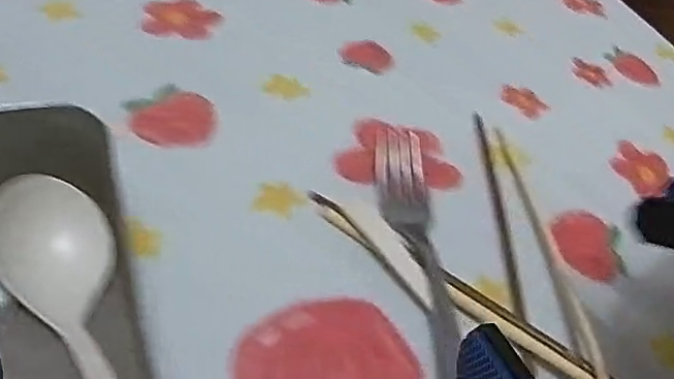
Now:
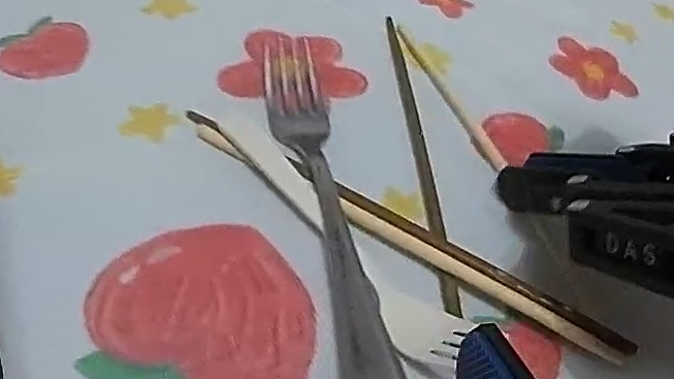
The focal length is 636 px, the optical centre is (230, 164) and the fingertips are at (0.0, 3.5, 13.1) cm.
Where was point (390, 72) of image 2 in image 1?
[480, 168]
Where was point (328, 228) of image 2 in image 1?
[436, 308]
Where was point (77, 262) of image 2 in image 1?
[221, 323]
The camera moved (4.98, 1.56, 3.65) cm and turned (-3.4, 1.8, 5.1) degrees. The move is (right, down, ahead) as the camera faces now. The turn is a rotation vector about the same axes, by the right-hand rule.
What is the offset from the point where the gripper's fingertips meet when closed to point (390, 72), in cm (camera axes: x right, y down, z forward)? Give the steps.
Match in image 1: (480, 168)
Lens distortion: too large to triangulate
Depth by eye ≈ 30.8 cm
Right of the camera ≈ 8.0 cm
Down from the camera ≈ -4.6 cm
From the fingertips = (right, down, depth) − fingertips = (8.0, -4.6, 30.8) − (0.0, 3.5, 13.1) = (8.0, -8.1, 17.7) cm
Between the fingers? no
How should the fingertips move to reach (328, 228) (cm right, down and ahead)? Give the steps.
Match in image 1: (436, 308)
Lens distortion: too large to triangulate
Depth by eye ≈ 23.2 cm
Right of the camera = (x − centre x) × depth / focal length = (328 − 230) × 23.2 / 636 = 3.6 cm
Down from the camera = (y − centre y) × depth / focal length = (228 − 164) × 23.2 / 636 = 2.3 cm
From the fingertips = (right, down, depth) − fingertips = (3.6, 2.3, 23.2) − (0.0, 3.5, 13.1) = (3.6, -1.2, 10.1) cm
Between the fingers? no
